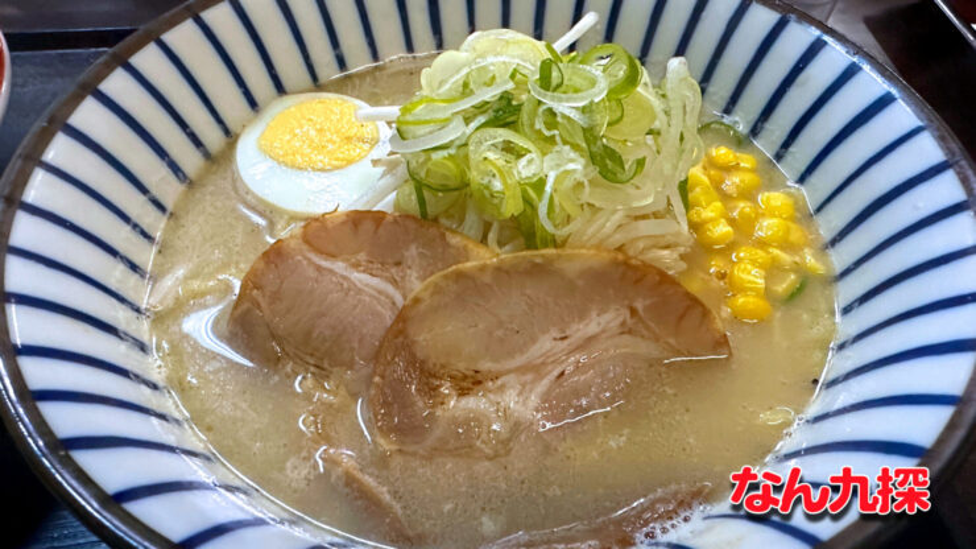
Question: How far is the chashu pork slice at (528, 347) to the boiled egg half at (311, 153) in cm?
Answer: 8.9

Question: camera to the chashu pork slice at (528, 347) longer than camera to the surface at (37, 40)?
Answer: Nope

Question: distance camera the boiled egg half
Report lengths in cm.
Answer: 28.2

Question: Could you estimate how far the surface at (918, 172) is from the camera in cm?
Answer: 24.5

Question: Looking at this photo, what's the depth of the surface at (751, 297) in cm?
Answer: 25.6

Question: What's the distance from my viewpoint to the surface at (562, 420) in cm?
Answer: 23.7

